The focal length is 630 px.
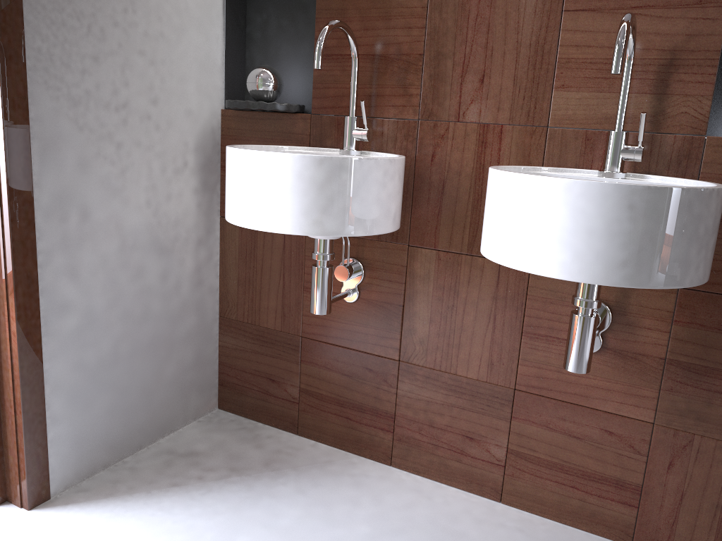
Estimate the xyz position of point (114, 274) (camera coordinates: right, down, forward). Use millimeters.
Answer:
(-625, 10, 1585)

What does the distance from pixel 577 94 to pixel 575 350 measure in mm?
555

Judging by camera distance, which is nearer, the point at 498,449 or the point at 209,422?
the point at 498,449

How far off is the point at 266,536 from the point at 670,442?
93cm

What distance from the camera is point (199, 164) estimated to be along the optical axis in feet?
5.87

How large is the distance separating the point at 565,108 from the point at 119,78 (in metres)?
1.04

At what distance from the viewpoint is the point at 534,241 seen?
1061 mm

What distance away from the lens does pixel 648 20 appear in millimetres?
1276

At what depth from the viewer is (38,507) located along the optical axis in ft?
4.88

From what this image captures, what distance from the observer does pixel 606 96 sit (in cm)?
134

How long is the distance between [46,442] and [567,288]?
1.28 meters

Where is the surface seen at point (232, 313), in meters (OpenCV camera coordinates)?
(-0.40, 0.13, 1.95)

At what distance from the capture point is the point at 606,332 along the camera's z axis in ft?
4.66

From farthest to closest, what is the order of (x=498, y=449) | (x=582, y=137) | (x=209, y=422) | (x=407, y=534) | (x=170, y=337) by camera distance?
1. (x=209, y=422)
2. (x=170, y=337)
3. (x=498, y=449)
4. (x=407, y=534)
5. (x=582, y=137)

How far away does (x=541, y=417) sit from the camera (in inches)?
60.1

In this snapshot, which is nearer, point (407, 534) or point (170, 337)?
point (407, 534)

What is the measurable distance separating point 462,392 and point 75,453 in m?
0.99

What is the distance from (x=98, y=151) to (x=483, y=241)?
932 mm

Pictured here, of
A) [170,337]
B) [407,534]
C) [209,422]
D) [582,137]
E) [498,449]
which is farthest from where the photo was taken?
[209,422]

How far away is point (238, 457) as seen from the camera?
1.76 meters

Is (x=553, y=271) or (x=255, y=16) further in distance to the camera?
(x=255, y=16)

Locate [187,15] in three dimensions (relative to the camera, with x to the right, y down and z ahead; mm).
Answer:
(-461, -679, 1660)

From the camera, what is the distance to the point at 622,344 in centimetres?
141
